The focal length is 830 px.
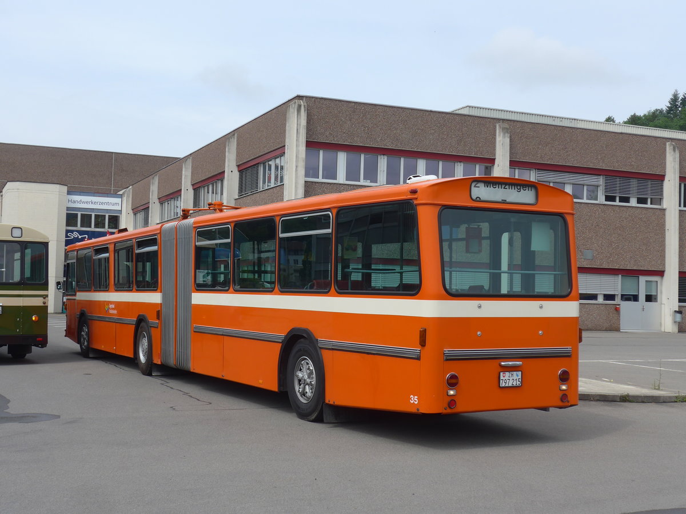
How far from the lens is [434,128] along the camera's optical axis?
3372cm

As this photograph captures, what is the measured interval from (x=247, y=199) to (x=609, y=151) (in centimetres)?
1615

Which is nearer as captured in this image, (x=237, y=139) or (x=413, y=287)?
(x=413, y=287)

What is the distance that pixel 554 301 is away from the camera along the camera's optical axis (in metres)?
9.14

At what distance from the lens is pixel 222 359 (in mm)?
12281

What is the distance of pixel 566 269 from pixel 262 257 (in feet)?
13.2

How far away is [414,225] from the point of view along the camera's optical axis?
28.1 ft

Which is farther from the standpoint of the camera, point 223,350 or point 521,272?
point 223,350

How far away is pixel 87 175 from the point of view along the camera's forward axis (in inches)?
2817

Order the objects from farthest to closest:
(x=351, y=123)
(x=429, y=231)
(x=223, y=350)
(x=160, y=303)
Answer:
(x=351, y=123) → (x=160, y=303) → (x=223, y=350) → (x=429, y=231)

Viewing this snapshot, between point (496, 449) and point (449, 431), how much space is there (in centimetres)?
118

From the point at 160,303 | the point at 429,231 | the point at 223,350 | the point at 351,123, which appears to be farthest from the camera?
the point at 351,123

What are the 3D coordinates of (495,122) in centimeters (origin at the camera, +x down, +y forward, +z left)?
(-566, 3506, -643)

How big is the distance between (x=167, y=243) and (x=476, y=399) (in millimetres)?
7495

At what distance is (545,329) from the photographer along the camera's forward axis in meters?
9.02

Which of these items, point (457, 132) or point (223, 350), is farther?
point (457, 132)

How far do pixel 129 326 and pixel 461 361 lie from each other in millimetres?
9524

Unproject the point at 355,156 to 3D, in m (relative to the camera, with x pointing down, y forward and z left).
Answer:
(-3.93, 32.50, -0.50)

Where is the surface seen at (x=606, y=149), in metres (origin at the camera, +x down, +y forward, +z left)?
(-4.78, 37.00, -11.71)

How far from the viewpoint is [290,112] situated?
3141cm

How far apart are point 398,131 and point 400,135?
0.19 meters

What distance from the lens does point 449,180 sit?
859cm

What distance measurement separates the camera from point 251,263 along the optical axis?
11531 millimetres
